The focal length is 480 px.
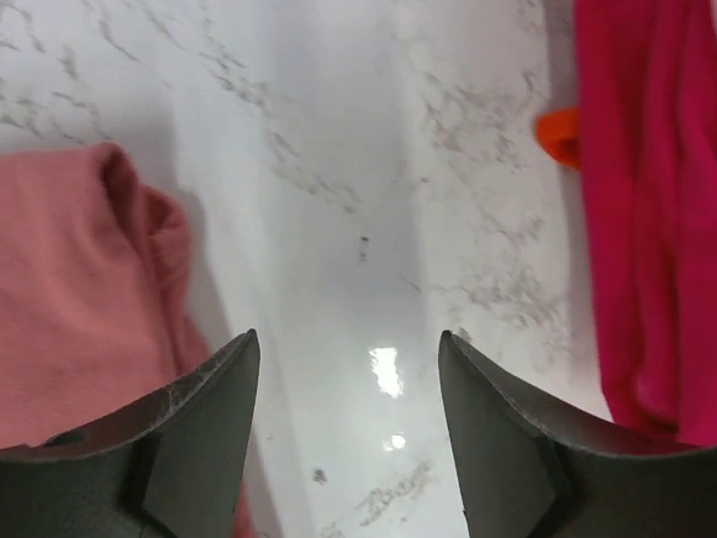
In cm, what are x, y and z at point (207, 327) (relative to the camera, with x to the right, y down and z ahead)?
(-5.5, 2.2, 17.6)

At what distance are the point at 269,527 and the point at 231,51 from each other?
0.600 feet

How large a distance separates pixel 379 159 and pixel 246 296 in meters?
0.069

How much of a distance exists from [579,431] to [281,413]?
0.433 feet

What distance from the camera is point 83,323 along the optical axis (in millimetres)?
153

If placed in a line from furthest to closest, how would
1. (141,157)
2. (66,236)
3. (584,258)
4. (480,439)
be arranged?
1. (584,258)
2. (141,157)
3. (66,236)
4. (480,439)

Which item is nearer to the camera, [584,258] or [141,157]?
[141,157]

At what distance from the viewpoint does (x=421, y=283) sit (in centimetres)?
18.2

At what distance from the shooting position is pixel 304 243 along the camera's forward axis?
0.571ft

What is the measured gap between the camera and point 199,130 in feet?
0.533

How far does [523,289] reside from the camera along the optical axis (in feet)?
0.613

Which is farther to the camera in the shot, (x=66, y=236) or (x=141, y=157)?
(x=141, y=157)

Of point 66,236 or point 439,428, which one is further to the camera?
point 439,428

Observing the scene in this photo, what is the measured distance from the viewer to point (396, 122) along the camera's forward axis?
169 millimetres

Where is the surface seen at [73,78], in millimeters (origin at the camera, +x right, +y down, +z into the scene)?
(-92, -62, 155)

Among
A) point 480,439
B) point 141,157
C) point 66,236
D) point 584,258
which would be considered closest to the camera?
point 480,439

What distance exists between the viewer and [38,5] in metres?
0.150

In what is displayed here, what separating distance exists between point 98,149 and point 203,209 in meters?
0.039

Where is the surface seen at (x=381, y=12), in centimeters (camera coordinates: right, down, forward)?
(0.8, -8.5, 16.1)

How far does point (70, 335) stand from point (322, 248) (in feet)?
0.289

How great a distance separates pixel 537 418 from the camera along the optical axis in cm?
8.2

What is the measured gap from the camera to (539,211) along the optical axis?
0.181m

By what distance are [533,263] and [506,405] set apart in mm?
107
